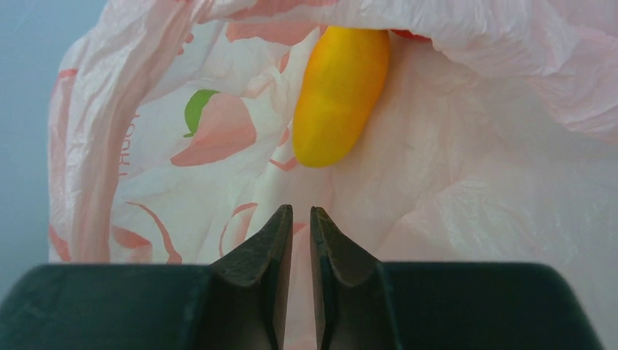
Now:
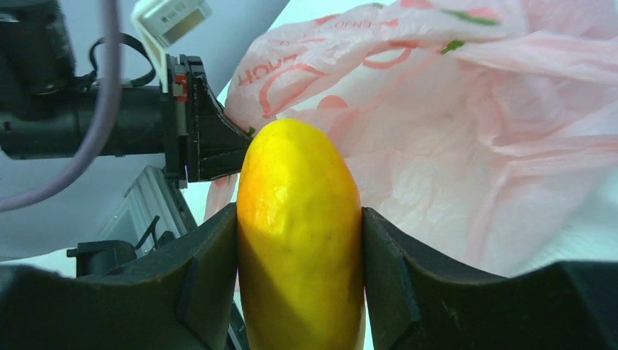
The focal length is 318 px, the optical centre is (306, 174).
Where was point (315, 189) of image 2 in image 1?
moved
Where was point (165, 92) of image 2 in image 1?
moved
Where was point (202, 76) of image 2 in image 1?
moved
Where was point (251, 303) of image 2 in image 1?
moved
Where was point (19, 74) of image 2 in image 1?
moved
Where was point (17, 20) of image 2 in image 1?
moved
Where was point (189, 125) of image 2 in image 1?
moved
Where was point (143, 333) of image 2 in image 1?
on the gripper
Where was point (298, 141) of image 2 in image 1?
moved
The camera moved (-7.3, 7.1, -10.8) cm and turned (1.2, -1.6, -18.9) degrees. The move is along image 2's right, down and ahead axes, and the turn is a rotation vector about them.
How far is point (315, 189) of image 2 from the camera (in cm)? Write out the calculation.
In image 1: it moved, so can't triangulate
Depth by eye ≈ 11.7 cm
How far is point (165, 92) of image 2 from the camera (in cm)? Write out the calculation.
In image 1: it moved, so can't triangulate
Depth by eye ≈ 22.7 cm
